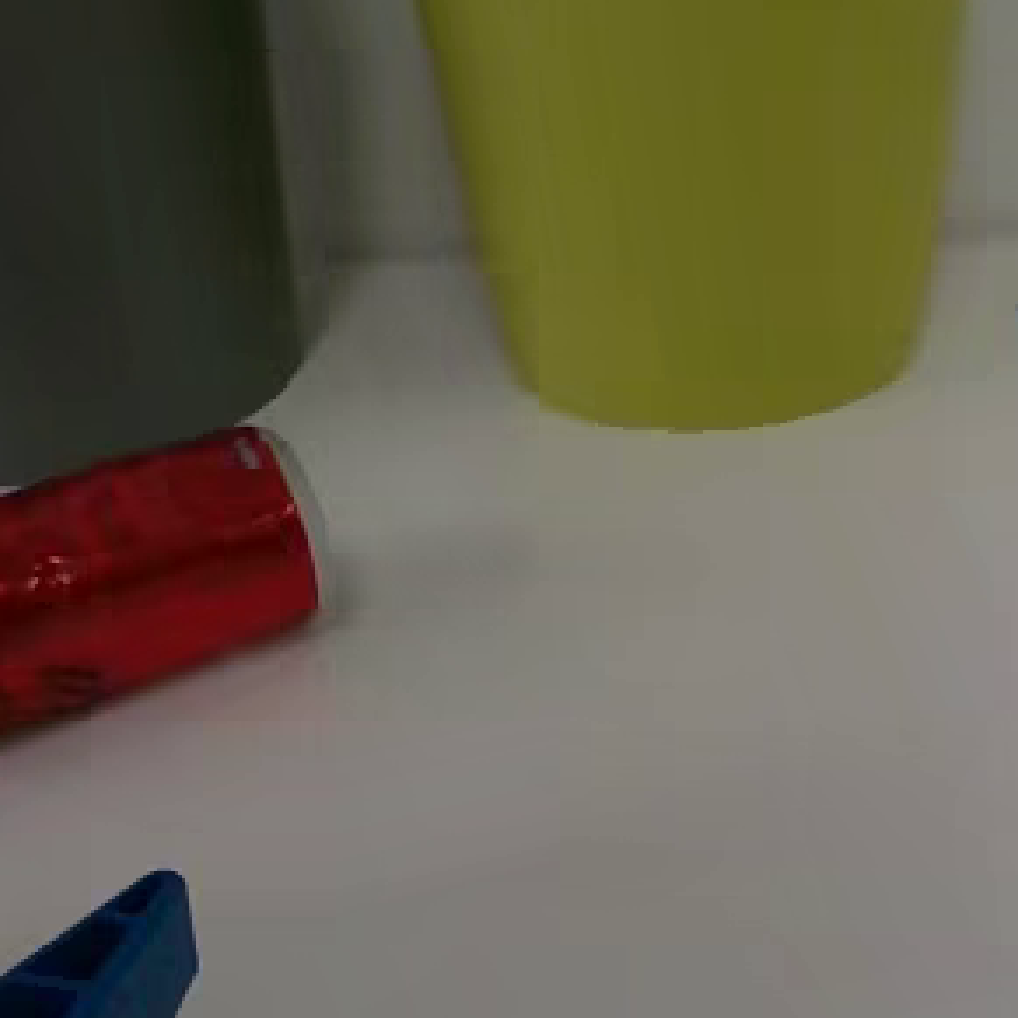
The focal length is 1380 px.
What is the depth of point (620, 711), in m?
0.326
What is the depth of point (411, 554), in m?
0.392
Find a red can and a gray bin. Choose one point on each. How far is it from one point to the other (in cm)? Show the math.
Red can: at (68, 592), depth ~ 31.7 cm
Gray bin: at (75, 173), depth ~ 40.0 cm
Gap in the image plane ~ 12.3 cm
Depth gap = 40.0 - 31.7 = 8.3 cm
Straight-line distance = sqrt(gap in the image plane**2 + depth gap**2) = sqrt(12.3**2 + 8.3**2) = 14.8 cm
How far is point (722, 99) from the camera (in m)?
0.387
